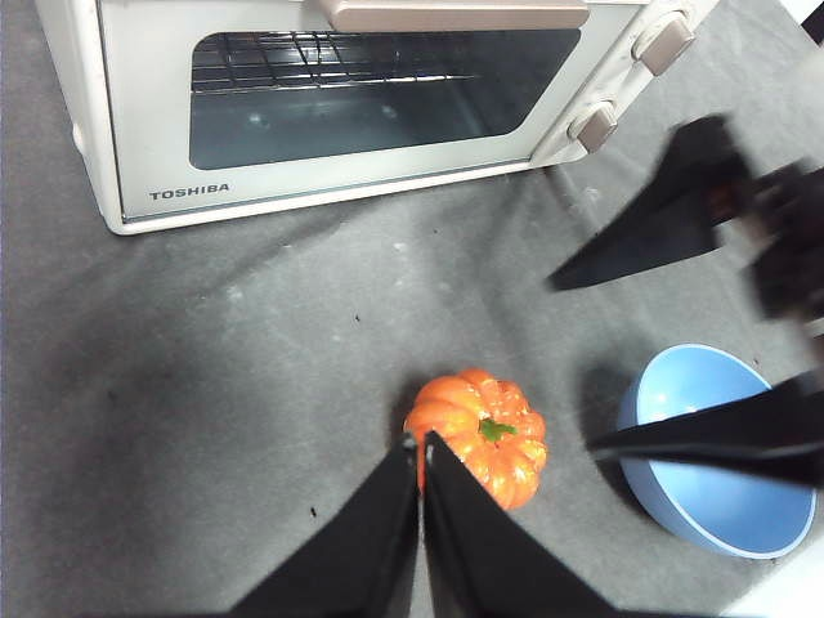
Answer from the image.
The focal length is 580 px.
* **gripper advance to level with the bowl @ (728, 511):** 217 millimetres
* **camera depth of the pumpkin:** 328 millimetres
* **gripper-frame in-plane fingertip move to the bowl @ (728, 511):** right: 204 millimetres, down: 194 millimetres
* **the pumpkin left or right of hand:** right
